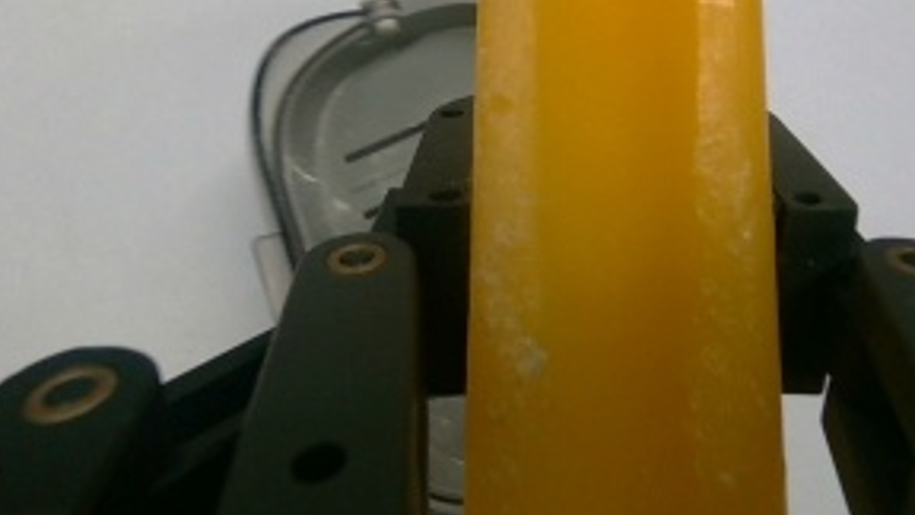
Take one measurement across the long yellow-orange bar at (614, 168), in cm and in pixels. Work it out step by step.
Physical size ≈ 3.2 cm
Endpoints: (474, 168), (767, 168)
Apparent size = 767 − 474 = 293 px
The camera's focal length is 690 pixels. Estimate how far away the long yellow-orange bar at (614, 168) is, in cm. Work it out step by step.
Depth = focal length × physical size ÷ apparent size = 690 × 3.2 ÷ 293 = 7.5 cm
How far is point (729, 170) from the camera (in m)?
0.075
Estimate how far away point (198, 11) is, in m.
0.217
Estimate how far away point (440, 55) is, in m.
0.187
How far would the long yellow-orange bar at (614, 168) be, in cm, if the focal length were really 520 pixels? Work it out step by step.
Depth = focal length × physical size ÷ apparent size = 520 × 3.2 ÷ 293 = 5.7 cm
